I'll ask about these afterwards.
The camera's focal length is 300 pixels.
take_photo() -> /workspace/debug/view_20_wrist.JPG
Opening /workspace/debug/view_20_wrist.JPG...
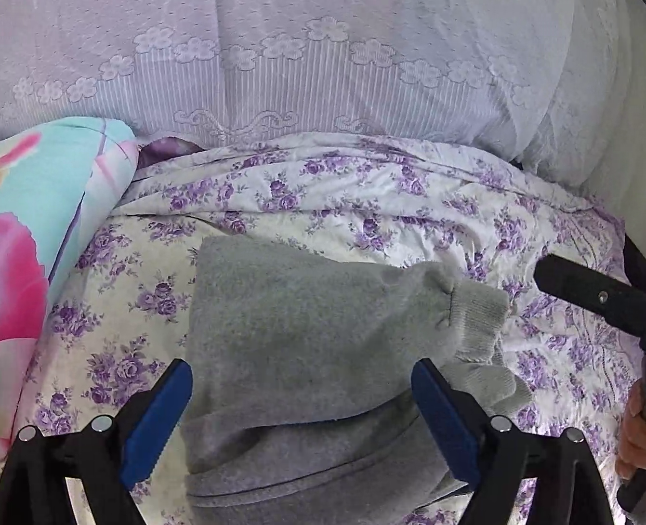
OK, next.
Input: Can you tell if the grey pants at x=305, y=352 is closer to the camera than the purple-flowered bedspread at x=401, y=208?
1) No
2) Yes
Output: 2) Yes
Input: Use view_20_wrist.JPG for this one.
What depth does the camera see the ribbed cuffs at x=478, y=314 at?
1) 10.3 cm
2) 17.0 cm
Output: 2) 17.0 cm
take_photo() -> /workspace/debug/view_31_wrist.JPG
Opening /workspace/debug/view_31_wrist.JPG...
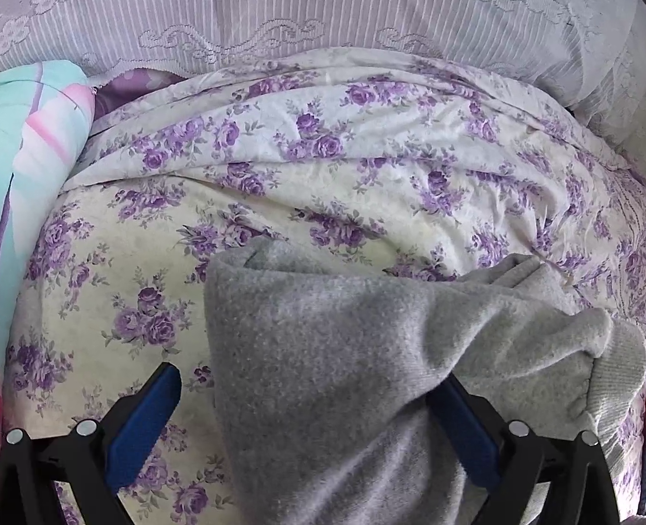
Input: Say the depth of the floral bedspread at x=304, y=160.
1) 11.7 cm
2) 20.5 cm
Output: 2) 20.5 cm
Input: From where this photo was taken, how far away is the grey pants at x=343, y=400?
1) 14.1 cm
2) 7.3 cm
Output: 2) 7.3 cm
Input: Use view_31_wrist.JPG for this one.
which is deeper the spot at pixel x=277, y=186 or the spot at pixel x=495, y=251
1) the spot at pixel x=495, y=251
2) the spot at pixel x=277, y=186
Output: 1) the spot at pixel x=495, y=251
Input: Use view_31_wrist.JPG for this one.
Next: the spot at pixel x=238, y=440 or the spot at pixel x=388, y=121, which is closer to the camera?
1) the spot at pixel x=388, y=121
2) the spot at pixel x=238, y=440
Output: 2) the spot at pixel x=238, y=440
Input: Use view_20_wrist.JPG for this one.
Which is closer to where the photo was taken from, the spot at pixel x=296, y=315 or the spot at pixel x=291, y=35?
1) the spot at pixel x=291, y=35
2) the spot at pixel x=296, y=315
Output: 2) the spot at pixel x=296, y=315
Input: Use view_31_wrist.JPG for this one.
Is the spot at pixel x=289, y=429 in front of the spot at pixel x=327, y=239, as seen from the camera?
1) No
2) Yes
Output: 2) Yes
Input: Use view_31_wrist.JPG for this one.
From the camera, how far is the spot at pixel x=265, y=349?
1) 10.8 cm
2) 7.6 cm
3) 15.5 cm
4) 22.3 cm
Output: 2) 7.6 cm
